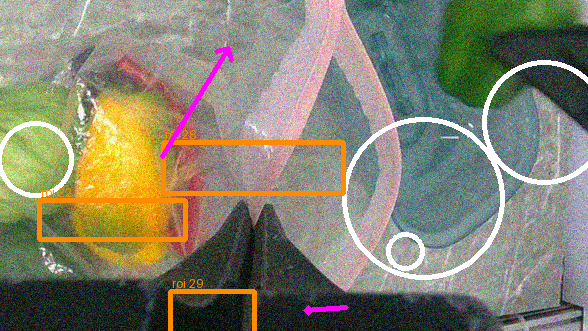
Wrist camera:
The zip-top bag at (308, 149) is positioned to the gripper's right.
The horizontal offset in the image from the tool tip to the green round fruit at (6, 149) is 157 mm to the left.
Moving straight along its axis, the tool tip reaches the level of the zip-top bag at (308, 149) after 214 mm.
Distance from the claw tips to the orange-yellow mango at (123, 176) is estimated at 135 mm.
